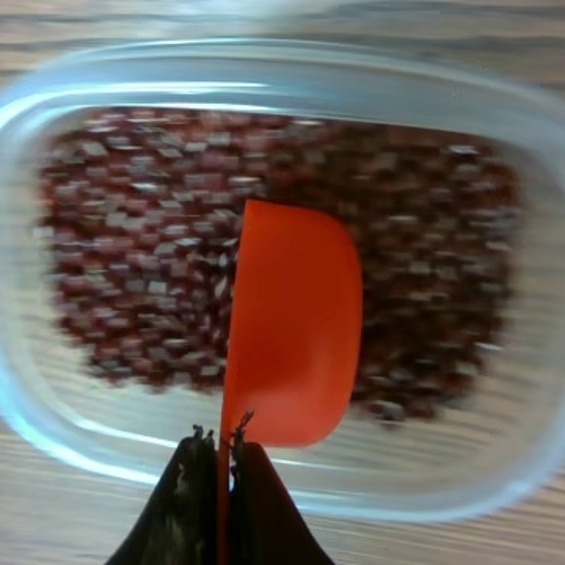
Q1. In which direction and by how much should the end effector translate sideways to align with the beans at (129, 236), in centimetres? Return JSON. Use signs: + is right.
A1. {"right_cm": -3.2}

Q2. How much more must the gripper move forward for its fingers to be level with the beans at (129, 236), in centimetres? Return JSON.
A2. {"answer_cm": 7.2}

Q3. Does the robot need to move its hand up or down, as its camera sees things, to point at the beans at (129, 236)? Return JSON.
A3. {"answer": "up"}

